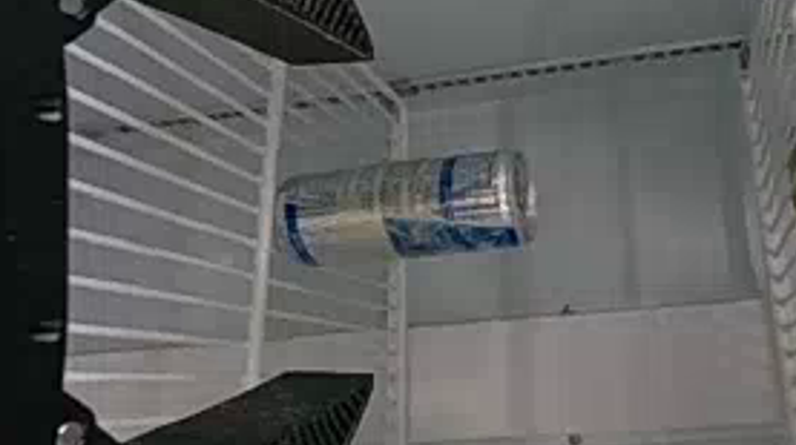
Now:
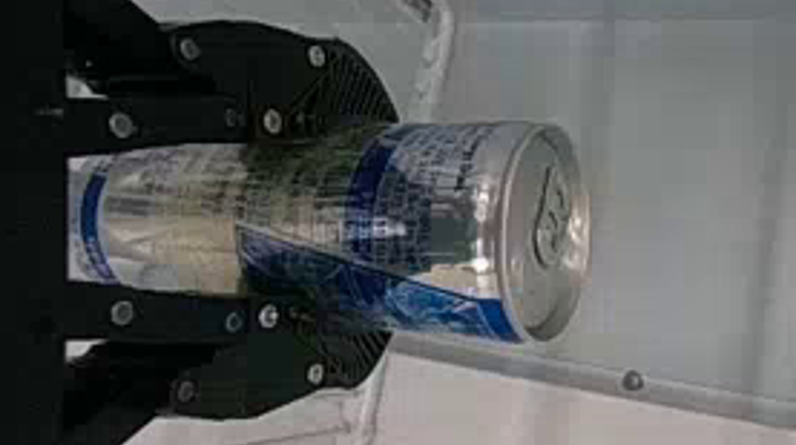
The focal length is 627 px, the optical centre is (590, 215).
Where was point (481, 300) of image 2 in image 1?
[506, 228]
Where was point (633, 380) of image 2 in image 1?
[565, 309]
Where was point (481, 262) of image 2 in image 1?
[504, 210]
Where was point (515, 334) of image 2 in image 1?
[519, 238]
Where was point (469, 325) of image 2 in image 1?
[499, 241]
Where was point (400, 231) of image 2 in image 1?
[460, 204]
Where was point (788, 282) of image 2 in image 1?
[643, 232]
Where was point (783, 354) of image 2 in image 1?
[647, 273]
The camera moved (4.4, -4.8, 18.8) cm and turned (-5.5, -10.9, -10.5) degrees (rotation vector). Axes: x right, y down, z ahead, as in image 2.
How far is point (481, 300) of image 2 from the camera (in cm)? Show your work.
Same point in image 1: (506, 228)
Lens distortion: small
Without the rotation = (506, 228) rotated by (5.5, 10.9, 10.5) degrees = (630, 163)
Parallax in x = 630 − 481 = 149 px
Pixels from centre = 630 − 590 = 40 px
Depth = (focal length × move right − pixels from centre × move ahead) / parallax = (627 × 4.4 − 40 × 18.8) / 149 = (2758.8 − 752) / 149 = 2006.8 / 149 = 13.5 cm
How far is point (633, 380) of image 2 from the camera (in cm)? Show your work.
Same point in image 1: (565, 309)
Lens distortion: small
Without the rotation = (565, 309) rotated by (5.5, 10.9, 10.5) degrees = (673, 254)
Parallax in y = 254 − 380 = -126 px
Pixels from centre = 254 − 215 = 39 px
Depth = (focal length × move down − pixels from centre × move ahead) / parallax = (627 × (-4.8) − 39 × 18.8) / (-126) = (-3009.6 − 733.2) / (-126) = -3742.8 / (-126) = 29.7 cm
